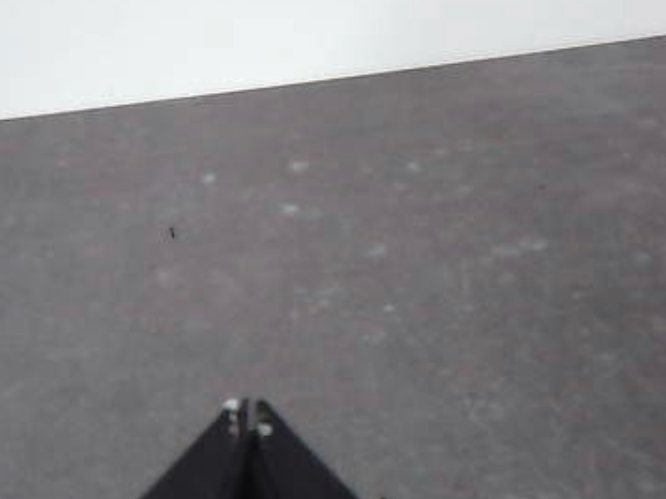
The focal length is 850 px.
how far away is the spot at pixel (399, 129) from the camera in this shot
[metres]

0.673 metres.

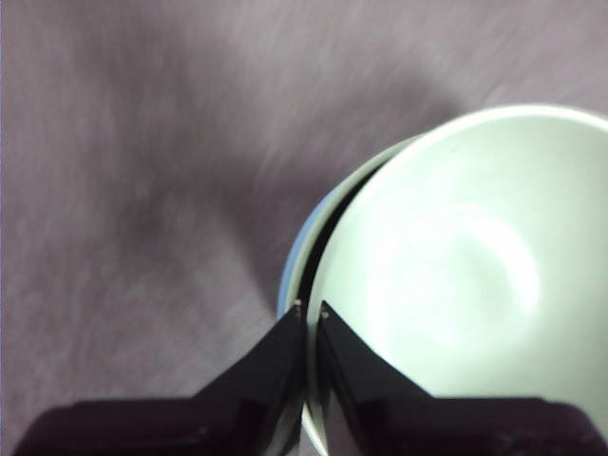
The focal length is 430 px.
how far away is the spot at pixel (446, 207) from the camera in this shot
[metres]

0.175 metres.

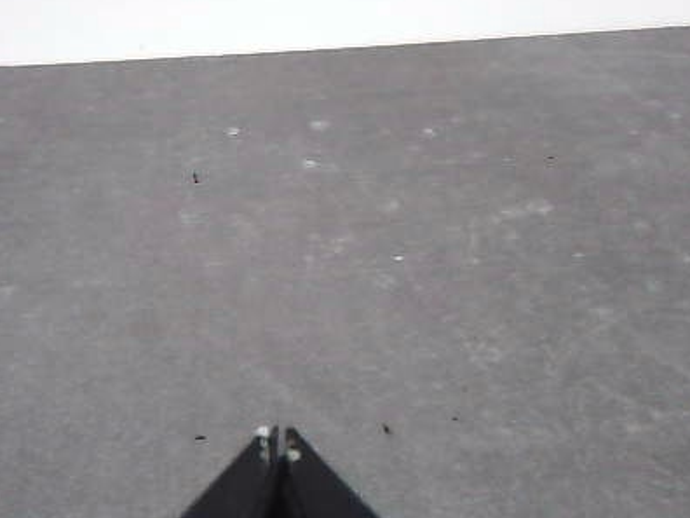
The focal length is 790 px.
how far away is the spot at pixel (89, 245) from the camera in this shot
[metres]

0.438 metres.

